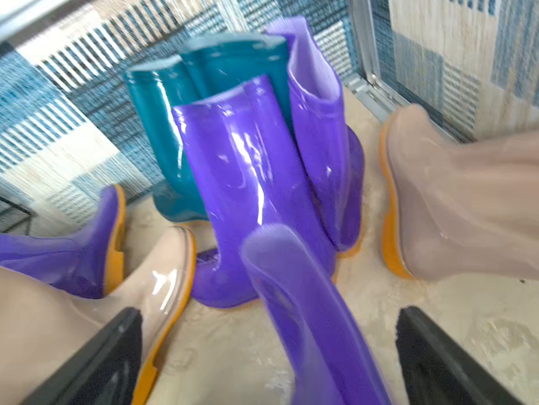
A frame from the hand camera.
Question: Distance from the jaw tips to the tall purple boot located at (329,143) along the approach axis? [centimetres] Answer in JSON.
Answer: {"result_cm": 17}

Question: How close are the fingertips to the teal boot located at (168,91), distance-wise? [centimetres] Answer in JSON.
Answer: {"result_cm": 36}

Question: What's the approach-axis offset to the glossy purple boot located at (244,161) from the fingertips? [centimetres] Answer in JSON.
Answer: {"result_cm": 25}

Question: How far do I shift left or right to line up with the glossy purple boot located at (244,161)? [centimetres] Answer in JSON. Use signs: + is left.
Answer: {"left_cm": 3}

